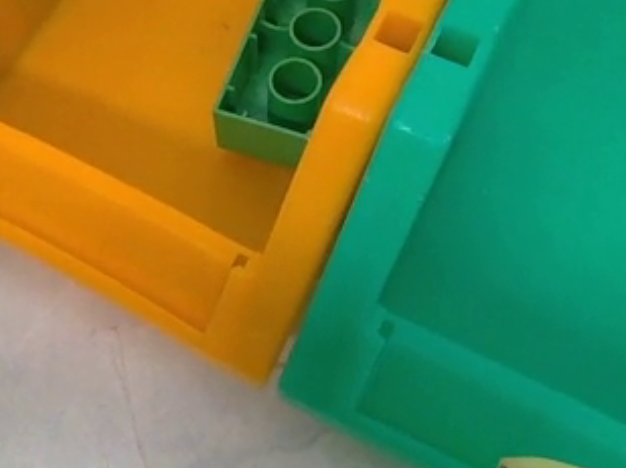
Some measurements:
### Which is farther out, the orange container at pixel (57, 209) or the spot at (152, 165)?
spot at (152, 165)

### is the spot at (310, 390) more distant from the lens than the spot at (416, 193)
Yes

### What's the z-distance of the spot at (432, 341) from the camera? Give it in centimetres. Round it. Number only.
15

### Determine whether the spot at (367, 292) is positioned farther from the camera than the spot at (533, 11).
No

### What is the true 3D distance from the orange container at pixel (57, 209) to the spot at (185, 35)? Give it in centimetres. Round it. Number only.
8

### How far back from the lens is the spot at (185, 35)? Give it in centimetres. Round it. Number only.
22

